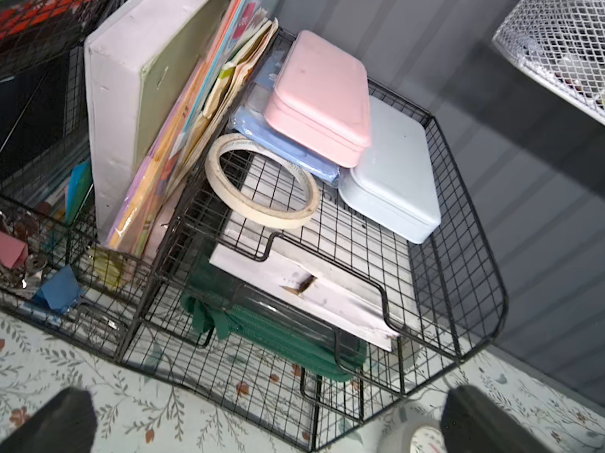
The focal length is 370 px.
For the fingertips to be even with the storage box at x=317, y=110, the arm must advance 22cm.
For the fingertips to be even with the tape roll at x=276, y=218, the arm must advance 16cm.
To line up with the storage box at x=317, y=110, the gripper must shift right.
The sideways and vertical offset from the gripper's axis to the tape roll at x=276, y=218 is 1cm to the right and 4cm down.
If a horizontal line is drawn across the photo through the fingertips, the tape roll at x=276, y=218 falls above it.
